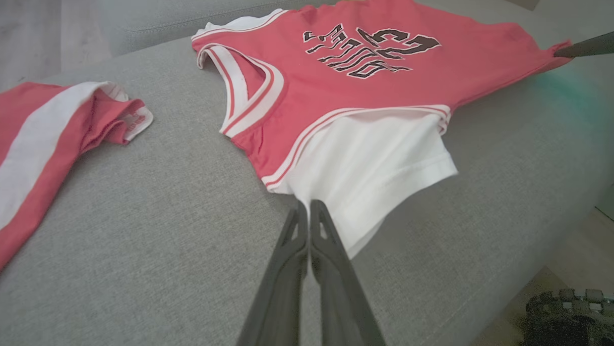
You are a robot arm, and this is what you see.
Which is at a greater distance from the camera, the point at (168, 114) or the point at (505, 296)?
1) the point at (505, 296)
2) the point at (168, 114)
Answer: 2
Pick the nearer of the point at (96, 277) and the point at (282, 59).
1) the point at (282, 59)
2) the point at (96, 277)
Answer: 2
So how far away from us is the point at (71, 113) in this picture?
1) 201 mm
2) 408 mm
Answer: 1
How far is the point at (549, 253) from where the picture was taken?
1) 111 mm
2) 399 mm
3) 210 mm
Answer: 3
Find the depth of the point at (172, 139).
1) 571 mm
2) 359 mm
3) 225 mm
4) 908 mm
Answer: 3
how far between the point at (549, 253) and the point at (168, 114)
1) 3547 mm
2) 383 mm
3) 1689 mm
4) 804 mm
Answer: 2
The point at (172, 139) and the point at (282, 59): distance?
1) 144 mm
2) 303 mm
3) 1343 mm
4) 638 mm
Answer: 1
